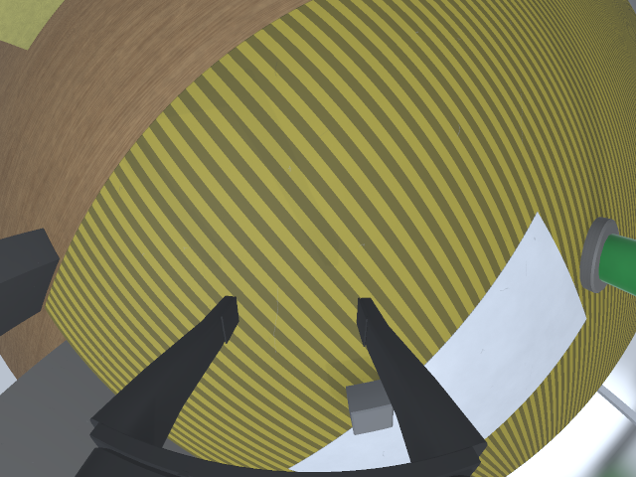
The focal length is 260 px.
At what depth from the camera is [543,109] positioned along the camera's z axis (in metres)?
0.14

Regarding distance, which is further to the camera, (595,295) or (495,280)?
(595,295)

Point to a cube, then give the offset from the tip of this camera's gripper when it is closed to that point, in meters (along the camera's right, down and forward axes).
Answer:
[369, 407], offset (0.048, 0.081, 0.016)

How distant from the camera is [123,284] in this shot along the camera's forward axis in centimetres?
15.6

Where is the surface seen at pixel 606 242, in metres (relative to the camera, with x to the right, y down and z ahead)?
(0.316, 0.005, 0.148)

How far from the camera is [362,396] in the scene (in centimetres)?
16.5

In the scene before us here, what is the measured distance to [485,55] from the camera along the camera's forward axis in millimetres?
133

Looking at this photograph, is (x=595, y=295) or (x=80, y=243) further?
(x=595, y=295)

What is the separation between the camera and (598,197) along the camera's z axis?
0.531 feet

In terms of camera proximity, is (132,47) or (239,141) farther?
(132,47)

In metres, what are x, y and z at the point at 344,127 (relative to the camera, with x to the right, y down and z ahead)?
(0.016, -0.067, 0.143)

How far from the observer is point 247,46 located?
128 millimetres

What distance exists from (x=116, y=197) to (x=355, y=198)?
16.9cm

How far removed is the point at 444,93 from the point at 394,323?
166 millimetres

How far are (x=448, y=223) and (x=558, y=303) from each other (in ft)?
0.63

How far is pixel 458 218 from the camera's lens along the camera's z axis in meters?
0.16

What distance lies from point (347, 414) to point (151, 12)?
5.813 ft

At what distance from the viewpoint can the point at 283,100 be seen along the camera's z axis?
13.8 cm
